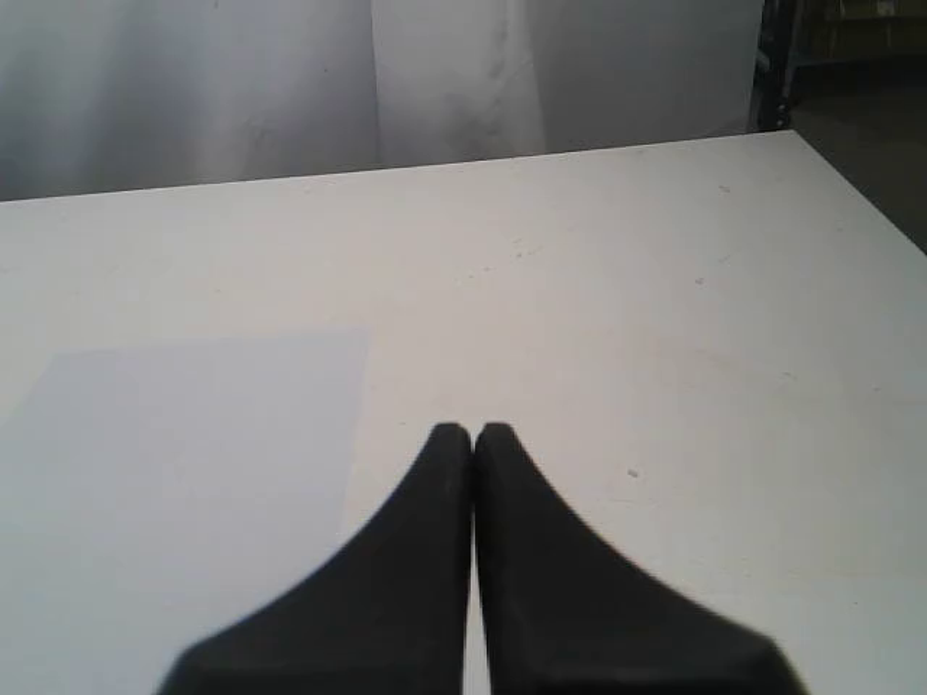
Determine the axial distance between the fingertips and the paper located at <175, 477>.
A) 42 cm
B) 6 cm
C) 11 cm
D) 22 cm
D
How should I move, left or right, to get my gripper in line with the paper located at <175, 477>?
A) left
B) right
A
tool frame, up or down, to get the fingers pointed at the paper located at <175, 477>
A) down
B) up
A
